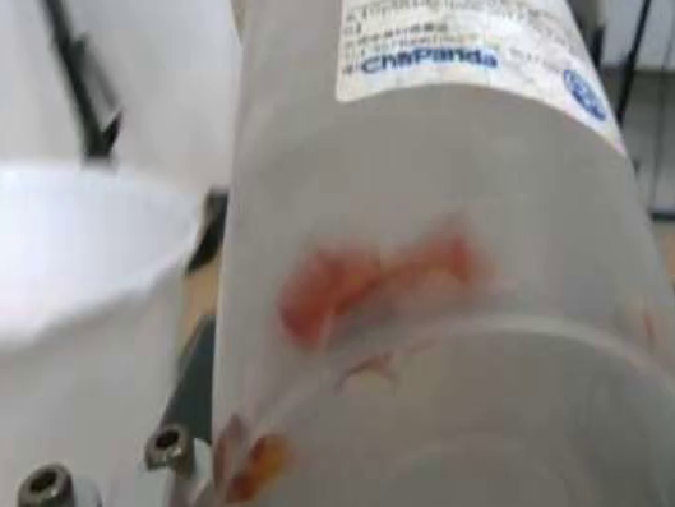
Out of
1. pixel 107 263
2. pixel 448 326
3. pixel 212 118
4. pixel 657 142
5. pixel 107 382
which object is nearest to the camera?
pixel 448 326

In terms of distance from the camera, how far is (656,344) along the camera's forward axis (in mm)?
76

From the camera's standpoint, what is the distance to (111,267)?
37.3cm

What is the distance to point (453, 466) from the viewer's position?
78 millimetres

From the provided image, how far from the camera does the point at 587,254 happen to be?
3.05 inches

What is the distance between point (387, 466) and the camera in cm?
7.8

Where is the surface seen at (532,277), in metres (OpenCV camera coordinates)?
(0.023, 0.002, 0.073)

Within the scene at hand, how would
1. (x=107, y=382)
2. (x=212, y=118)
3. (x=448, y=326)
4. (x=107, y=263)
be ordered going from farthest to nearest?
1. (x=212, y=118)
2. (x=107, y=263)
3. (x=107, y=382)
4. (x=448, y=326)

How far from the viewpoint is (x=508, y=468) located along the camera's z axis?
0.255ft

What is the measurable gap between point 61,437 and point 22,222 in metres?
0.187

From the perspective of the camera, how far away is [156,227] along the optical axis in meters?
0.355

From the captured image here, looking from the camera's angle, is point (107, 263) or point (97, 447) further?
point (107, 263)

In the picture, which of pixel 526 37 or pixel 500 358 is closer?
pixel 500 358

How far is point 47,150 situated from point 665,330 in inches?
28.55

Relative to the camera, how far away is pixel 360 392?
7.3cm

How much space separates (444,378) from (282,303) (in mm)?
22

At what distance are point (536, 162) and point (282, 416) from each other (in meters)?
0.042

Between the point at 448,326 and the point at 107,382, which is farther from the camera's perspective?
the point at 107,382

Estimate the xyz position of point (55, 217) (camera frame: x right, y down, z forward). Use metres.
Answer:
(-0.172, -0.016, 0.392)

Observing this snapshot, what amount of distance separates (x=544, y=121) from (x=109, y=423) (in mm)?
223

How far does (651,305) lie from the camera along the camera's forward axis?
0.259 feet

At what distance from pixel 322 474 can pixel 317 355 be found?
12 mm

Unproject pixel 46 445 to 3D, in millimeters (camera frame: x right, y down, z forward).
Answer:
(-107, 53, 237)
